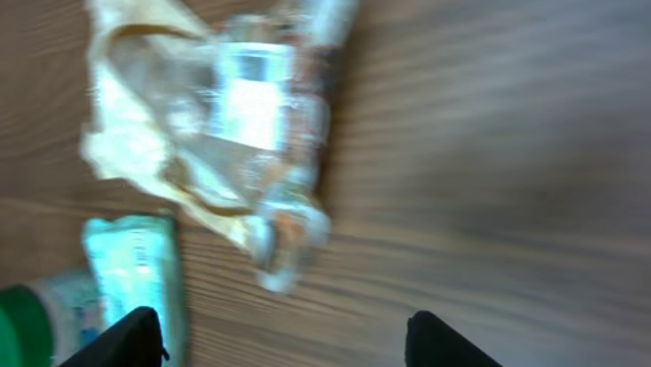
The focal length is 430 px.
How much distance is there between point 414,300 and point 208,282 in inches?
5.41

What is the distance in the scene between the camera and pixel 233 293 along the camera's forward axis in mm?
273

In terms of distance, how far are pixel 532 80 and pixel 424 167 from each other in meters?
0.06

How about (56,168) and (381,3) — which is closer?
(381,3)

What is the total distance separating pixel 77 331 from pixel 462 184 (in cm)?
26.7

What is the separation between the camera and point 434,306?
0.705ft

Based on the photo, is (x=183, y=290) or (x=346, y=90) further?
(x=183, y=290)

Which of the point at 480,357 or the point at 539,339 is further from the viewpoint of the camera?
the point at 539,339

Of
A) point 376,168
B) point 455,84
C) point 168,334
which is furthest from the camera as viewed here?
point 168,334

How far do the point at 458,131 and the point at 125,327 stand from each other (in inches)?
6.38

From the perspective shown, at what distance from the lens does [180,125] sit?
23.0 cm

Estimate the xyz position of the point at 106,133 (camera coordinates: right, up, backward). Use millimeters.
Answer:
(-142, 33, -267)

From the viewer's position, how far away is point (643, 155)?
0.557ft

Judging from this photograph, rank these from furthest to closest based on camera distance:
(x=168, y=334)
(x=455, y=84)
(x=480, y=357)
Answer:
(x=168, y=334)
(x=455, y=84)
(x=480, y=357)

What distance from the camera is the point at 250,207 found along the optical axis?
9.01 inches

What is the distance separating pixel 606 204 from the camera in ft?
0.58

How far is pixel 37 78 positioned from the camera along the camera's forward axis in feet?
1.11

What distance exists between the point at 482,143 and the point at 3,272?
0.47 metres

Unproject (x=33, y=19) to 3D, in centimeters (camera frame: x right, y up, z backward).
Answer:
(-24.2, 13.6, -33.0)

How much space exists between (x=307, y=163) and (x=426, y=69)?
70 mm

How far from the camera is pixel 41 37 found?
32.9cm

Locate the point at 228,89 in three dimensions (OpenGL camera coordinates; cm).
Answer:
(-4.9, 4.7, -21.0)

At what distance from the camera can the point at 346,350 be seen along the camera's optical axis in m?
0.24
